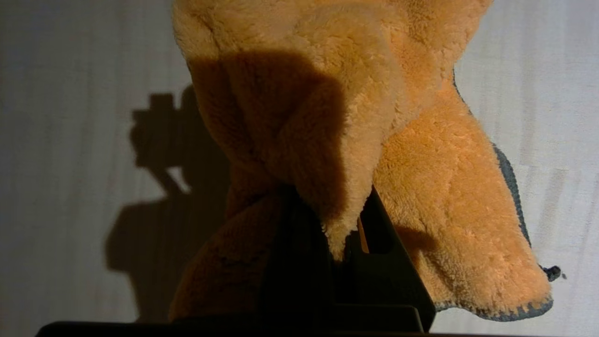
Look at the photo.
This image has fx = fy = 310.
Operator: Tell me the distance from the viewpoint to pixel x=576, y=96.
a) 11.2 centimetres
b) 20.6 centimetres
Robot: b
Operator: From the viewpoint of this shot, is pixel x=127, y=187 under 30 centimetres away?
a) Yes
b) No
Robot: a
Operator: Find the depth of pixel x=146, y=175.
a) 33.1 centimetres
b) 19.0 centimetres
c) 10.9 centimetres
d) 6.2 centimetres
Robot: b
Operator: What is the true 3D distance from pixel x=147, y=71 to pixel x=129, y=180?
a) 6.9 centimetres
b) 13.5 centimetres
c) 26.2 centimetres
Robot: a
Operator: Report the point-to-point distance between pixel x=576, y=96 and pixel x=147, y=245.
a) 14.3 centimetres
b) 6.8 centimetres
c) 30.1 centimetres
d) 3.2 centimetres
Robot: c
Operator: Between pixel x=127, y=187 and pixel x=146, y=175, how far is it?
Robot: 1.5 centimetres
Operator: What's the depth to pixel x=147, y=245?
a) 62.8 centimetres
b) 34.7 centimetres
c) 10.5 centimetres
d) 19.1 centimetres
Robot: d
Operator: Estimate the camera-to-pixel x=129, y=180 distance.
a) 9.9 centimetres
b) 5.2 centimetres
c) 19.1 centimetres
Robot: c
